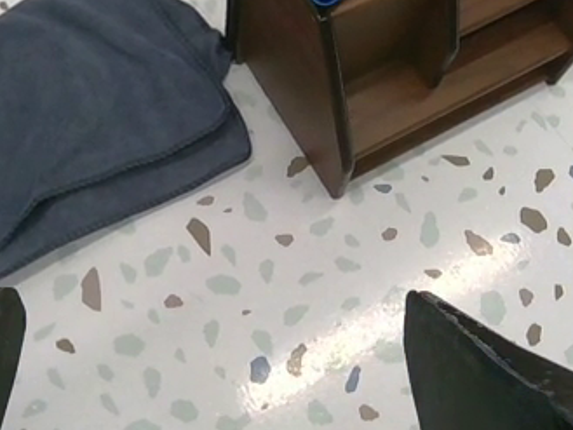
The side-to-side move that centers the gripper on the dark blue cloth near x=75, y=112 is 103 millimetres left.
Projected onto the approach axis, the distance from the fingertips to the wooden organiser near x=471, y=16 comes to 254 millimetres.
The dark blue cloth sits 447 millimetres from the camera.
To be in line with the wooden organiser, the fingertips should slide 139 millimetres right.
